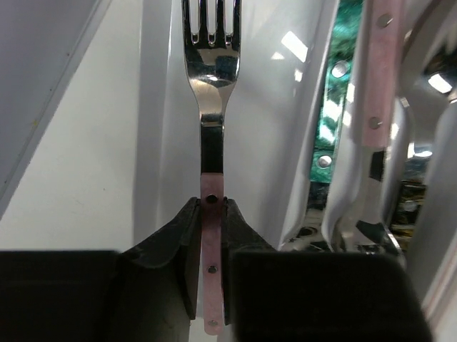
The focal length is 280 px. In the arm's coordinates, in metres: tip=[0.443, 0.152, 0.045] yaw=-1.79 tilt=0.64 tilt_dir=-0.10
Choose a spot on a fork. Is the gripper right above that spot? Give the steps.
Fork: pixel (212, 236)
Where the gripper would land: (213, 205)
Error right in the picture ≈ 0.001 m
Error up in the picture ≈ -0.013 m
Picture right, in the arm's axes = (cos(yaw), sin(yaw)) = (cos(-1.79), sin(-1.79)) = (-0.217, -0.976)
Picture up, in the arm's axes = (-sin(yaw), cos(yaw)) = (0.976, -0.217)
Move = error right × picture right + error up × picture up = 0.001 × (-0.217, -0.976) + (-0.013) × (0.976, -0.217) = (-0.013, 0.002) m
Goal = tip + move = (0.443, 0.152) + (-0.013, 0.002) = (0.430, 0.154) m
Length of the move = √((-0.013)² + 0.002²) = 0.013 m
Lined up (within 0.02 m)? 0.013 < 0.02, so yes
